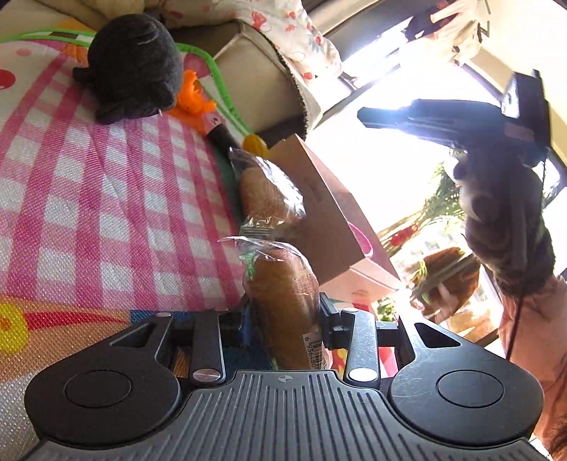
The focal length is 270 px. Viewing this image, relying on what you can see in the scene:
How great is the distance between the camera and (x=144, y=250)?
0.420 feet

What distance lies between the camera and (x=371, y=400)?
51mm

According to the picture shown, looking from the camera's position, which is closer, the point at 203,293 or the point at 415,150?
the point at 203,293

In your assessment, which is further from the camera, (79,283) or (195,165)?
(195,165)

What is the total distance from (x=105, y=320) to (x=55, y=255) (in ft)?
0.114

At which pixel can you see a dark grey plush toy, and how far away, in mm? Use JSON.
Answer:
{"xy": [135, 67], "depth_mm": 127}

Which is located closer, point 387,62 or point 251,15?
point 251,15

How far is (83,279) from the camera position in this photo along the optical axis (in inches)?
3.44

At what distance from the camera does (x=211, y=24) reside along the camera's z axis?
334 millimetres

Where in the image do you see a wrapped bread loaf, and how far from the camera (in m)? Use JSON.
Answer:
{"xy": [284, 298], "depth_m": 0.120}

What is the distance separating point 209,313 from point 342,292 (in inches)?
8.38

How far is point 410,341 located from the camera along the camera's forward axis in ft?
0.241

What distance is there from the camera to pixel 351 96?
254.5 centimetres

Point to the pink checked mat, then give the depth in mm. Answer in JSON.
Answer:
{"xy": [106, 199], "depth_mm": 120}

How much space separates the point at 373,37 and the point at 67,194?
4.109ft

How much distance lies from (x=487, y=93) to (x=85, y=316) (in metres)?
2.745

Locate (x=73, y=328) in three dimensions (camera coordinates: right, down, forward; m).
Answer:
(-0.080, 0.036, 0.073)

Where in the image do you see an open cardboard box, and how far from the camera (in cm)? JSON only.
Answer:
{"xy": [319, 213], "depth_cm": 27.1}

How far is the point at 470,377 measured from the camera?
51mm

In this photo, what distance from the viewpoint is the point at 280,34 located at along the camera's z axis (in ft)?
1.227

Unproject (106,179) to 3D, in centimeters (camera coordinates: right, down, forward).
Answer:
(-10.2, -3.2, 12.6)

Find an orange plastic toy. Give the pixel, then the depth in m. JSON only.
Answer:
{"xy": [193, 99], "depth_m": 0.259}
